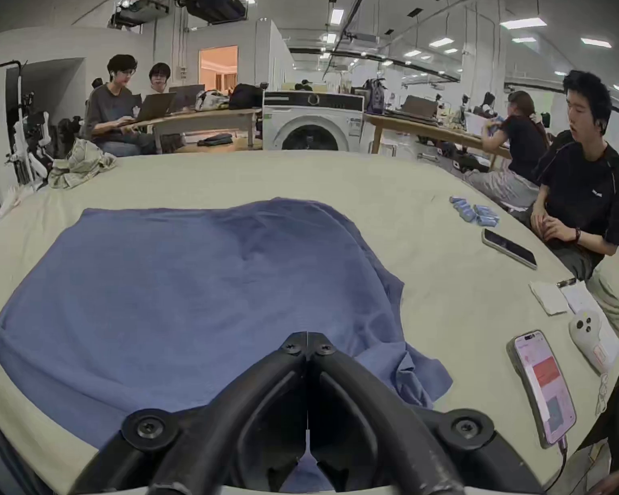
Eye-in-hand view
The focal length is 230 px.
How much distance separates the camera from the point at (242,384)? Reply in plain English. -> Estimated at 7 cm.
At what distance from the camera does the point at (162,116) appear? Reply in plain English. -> It's about 117 cm away.
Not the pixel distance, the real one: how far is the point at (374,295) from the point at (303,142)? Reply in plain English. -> Roughly 124 cm.
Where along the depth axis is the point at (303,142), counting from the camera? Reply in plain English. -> Maybe 128 cm.
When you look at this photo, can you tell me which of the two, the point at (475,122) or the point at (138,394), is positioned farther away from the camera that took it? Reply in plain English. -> The point at (475,122) is deeper.
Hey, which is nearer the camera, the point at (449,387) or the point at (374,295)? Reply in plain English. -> The point at (449,387).
